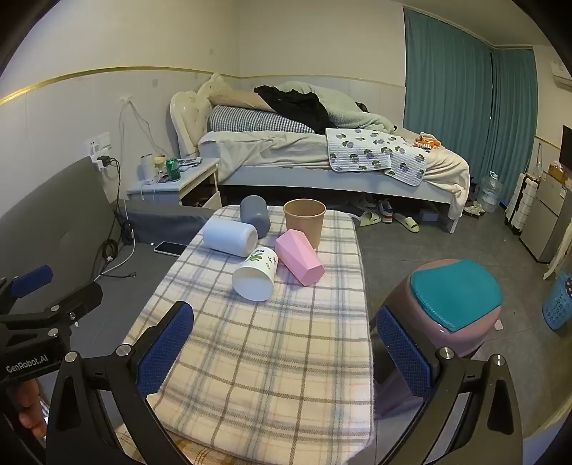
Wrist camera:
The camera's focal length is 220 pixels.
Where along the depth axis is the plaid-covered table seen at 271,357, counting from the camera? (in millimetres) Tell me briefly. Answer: About 283 mm from the camera.
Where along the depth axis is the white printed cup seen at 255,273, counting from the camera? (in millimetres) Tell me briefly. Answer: About 342 mm from the camera.
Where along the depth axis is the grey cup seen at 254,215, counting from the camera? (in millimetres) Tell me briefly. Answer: About 492 mm from the camera.
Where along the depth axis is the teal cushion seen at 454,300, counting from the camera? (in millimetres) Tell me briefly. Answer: About 386 mm from the camera.
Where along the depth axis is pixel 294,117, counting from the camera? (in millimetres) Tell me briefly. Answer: About 1376 mm from the camera.
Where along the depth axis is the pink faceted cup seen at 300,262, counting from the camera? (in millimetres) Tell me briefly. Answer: About 379 mm from the camera.
